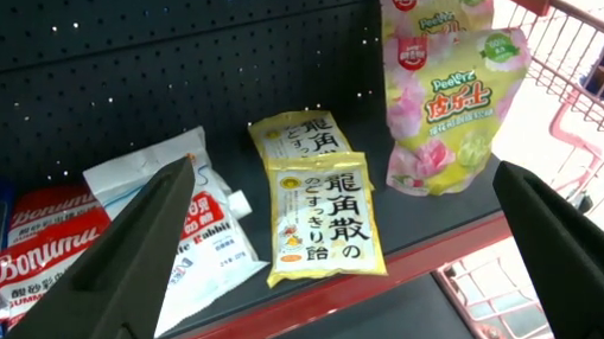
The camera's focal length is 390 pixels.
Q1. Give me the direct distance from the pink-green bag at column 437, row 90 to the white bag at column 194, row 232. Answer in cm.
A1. 31.8 cm.

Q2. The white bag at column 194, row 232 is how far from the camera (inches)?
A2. 17.3 in.

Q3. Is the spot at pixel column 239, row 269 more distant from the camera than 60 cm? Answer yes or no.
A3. No.

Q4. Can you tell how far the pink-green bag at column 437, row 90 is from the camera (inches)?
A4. 17.3 in.

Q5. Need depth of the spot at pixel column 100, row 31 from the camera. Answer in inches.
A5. 18.1 in.

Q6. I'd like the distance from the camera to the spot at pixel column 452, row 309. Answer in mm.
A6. 800 mm.

